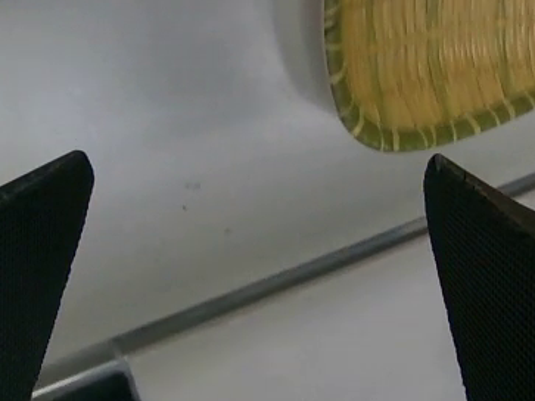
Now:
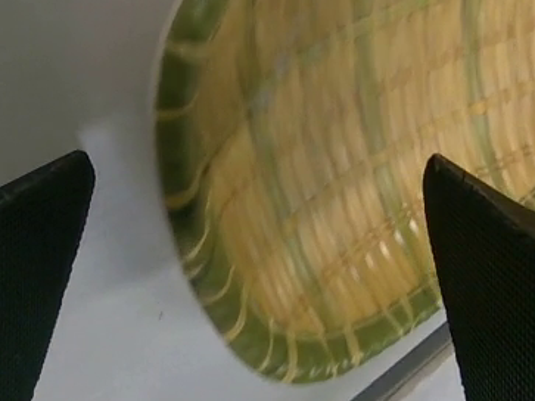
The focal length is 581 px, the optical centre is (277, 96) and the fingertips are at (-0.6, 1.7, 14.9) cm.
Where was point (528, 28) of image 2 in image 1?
out of view
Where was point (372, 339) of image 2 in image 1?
[407, 141]
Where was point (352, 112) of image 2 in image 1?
out of view
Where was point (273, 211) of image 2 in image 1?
[366, 33]
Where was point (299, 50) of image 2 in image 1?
out of view
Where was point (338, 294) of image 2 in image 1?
[391, 105]
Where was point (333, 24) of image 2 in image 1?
out of view
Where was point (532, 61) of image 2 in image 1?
out of view
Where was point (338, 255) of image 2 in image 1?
[396, 83]
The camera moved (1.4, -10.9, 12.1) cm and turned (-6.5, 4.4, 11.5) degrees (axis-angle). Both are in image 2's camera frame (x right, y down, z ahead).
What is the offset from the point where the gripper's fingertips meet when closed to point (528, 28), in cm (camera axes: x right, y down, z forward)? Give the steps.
Match in image 1: out of view, so can't triangulate
Depth ≈ 21.4 cm
Right of the camera = (x − centre x) × depth / focal length = (528 − 277) × 21.4 / 581 = 9.2 cm
Down from the camera = (y − centre y) × depth / focal length = (28 − 96) × 21.4 / 581 = -2.5 cm
Offset = (right, down, depth) − fingertips = (9.2, -2.5, 21.4) − (-0.6, 1.7, 14.9) = (9.8, -4.2, 6.5) cm
Between the fingers? no
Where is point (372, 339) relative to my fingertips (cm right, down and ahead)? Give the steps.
Match in image 1: (407, 141)
Lens distortion: small
With the camera's turn undone = (407, 141) rotated by (6.5, -4.4, -11.5) degrees = (361, 53)
Disparity in y = 53 − 339 = -286 px
Pixels from centre = 53 − 96 = -43 px
Depth = (focal length × move down − pixels from centre × move ahead) / disparity = (581 × (-10.9) − (-43) × 12.1) / (-286) = (-6332.9 − (-520.3)) / (-286) = -5812.6 / (-286) = 20.3 cm
Right of the camera = (x − centre x) × depth / focal length = (372 − 277) × 20.3 / 581 = 3.3 cm
Down from the camera = (y − centre y) × depth / focal length = (339 − 96) × 20.3 / 581 = 8.5 cm
Offset = (right, down, depth) − fingertips = (3.3, 8.5, 20.3) − (-0.6, 1.7, 14.9) = (3.9, 6.8, 5.4) cm
Between the fingers? no
